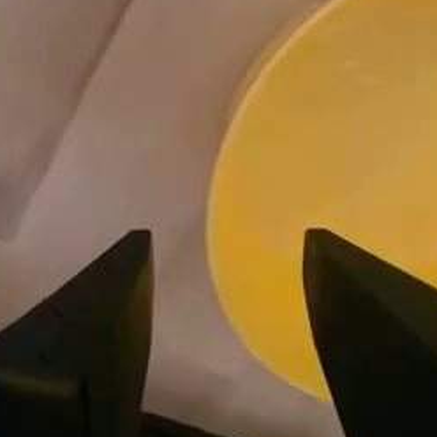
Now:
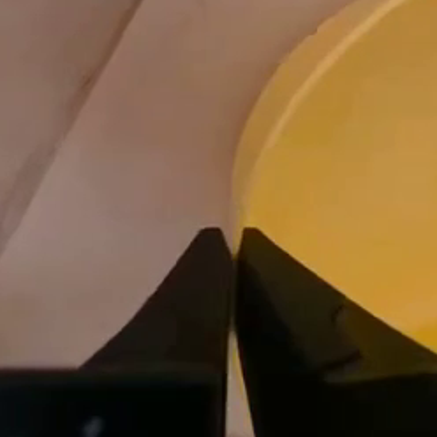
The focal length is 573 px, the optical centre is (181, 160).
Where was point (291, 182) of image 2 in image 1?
[263, 150]
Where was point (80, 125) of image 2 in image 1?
[84, 107]
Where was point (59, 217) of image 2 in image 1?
[68, 185]
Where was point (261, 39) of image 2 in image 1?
[232, 31]
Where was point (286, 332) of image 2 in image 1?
on the gripper
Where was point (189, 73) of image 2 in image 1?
[173, 60]
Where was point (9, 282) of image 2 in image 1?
[28, 242]
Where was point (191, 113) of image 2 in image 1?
[176, 94]
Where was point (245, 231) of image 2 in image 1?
on the gripper
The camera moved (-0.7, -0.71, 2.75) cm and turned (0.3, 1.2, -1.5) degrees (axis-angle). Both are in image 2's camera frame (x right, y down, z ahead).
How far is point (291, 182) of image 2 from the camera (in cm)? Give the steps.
In image 1: (263, 150)
Lens distortion: small
Without the rotation = (263, 150) rotated by (-0.3, -1.2, 1.5) degrees = (251, 155)
Shift in x = 251 − 291 = -40 px
Pixels from centre = 251 − 181 = 70 px
Depth = (focal length × move right − pixels from centre × move ahead) ÷ shift = (573 × (-0.7) − 70 × 2.75) ÷ (-40) = (-401.1 − 192.5) ÷ (-40) = -593.6 ÷ (-40) = 14.8 cm
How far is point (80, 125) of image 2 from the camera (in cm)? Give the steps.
In image 1: (84, 107)
Lens distortion: small
Without the rotation = (84, 107) rotated by (-0.3, -1.2, 1.5) degrees = (73, 107)
Shift in y = 107 − 125 = -18 px
Pixels from centre = 107 − 160 = -53 px
Depth = (focal length × move down − pixels from centre × move ahead) ÷ shift = (573 × (-0.71) − (-53) × 2.75) ÷ (-18) = (-406.83 − (-145.75)) ÷ (-18) = -261.08 ÷ (-18) = 14.5 cm
